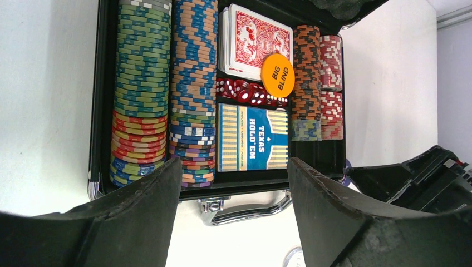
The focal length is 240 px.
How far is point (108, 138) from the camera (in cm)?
17.4
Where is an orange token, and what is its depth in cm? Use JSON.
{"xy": [278, 73], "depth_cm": 26.5}
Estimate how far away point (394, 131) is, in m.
0.491
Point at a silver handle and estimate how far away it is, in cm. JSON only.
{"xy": [212, 205], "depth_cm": 21.6}
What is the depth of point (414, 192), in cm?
27.3
